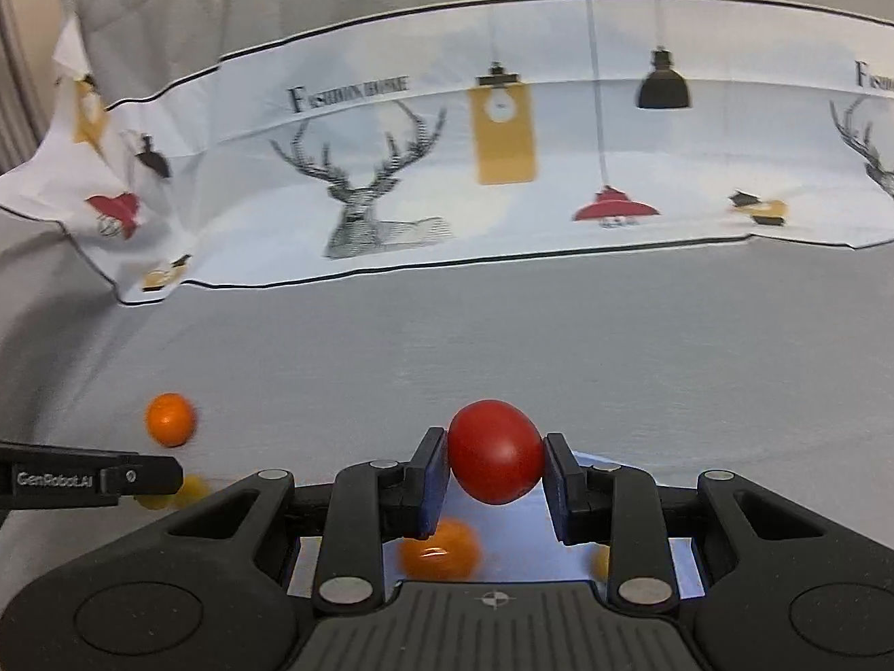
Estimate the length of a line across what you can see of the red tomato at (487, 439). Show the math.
Real size ~ 3.0 cm
Edges: (467, 406), (521, 495)
Apparent size = sqrt((521 - 467)**2 + (495 - 406)**2) = 104 px
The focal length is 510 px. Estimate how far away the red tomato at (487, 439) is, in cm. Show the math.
Distance = focal length * real size / apparent size = 510 * 3.0 / 104 = 14.7 cm
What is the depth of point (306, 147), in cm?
51.9
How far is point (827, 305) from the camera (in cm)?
34.8
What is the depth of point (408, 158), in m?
0.526
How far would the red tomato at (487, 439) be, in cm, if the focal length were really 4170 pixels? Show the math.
Distance = focal length * real size / apparent size = 4170 * 3.0 / 104 = 120.3 cm
